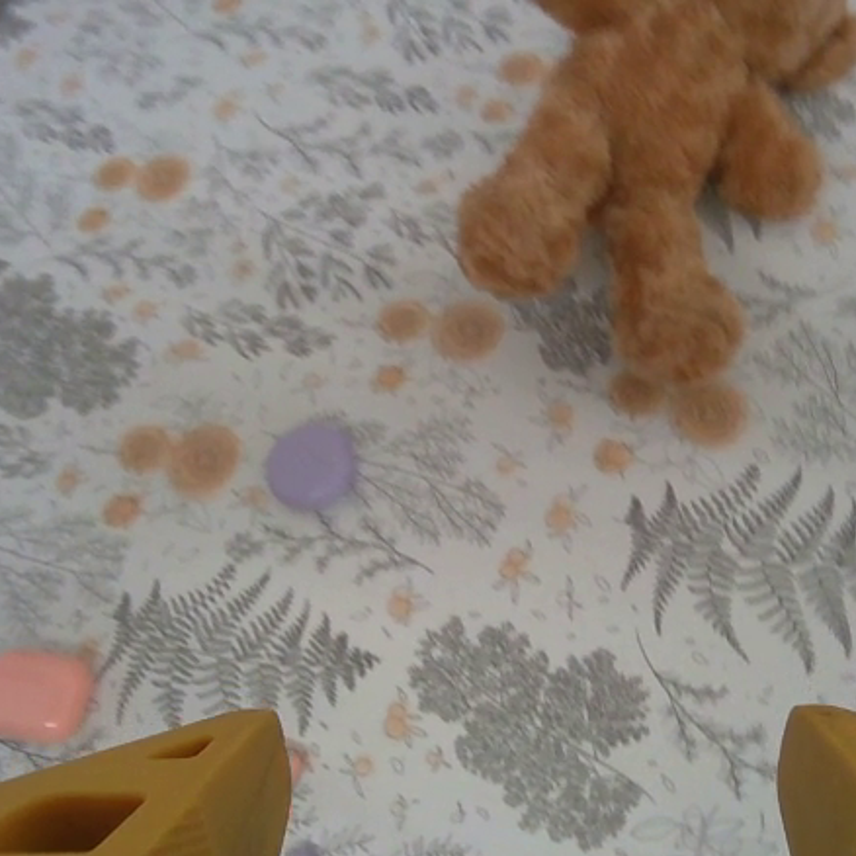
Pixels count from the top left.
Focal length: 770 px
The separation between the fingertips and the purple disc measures 34 centimetres.
